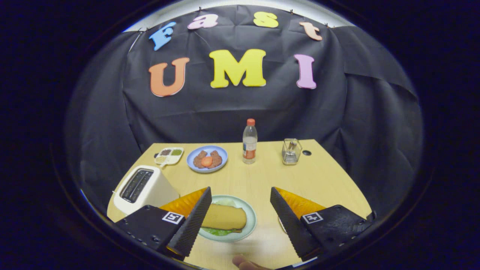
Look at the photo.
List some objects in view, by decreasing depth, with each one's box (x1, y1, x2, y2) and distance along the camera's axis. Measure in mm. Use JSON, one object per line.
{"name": "yellow letter", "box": [209, 49, 266, 88], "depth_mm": 633}
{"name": "blue plate", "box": [186, 145, 228, 173], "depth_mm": 623}
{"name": "orange letter", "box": [149, 57, 189, 97], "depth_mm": 621}
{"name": "brown meat", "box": [207, 150, 222, 169], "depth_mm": 566}
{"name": "orange tomato slice", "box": [201, 156, 213, 167], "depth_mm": 543}
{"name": "clear plastic bottle", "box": [243, 118, 258, 164], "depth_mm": 498}
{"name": "sandwich", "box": [201, 204, 246, 235], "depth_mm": 270}

